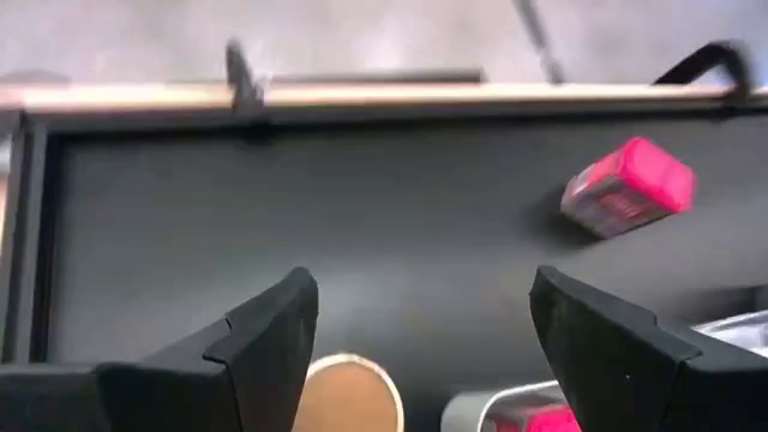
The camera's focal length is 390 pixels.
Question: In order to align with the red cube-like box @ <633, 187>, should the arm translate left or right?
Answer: Right.

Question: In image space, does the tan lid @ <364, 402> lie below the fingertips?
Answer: Yes.

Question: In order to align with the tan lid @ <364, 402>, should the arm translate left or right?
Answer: Left.

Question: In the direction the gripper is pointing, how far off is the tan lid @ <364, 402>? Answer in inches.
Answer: 2.2 inches.

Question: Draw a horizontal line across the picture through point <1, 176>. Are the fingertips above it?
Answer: No.

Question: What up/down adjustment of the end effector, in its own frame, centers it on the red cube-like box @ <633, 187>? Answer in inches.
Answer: Down 1.2 inches.

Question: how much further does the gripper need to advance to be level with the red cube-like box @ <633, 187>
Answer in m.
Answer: 0.216 meters.

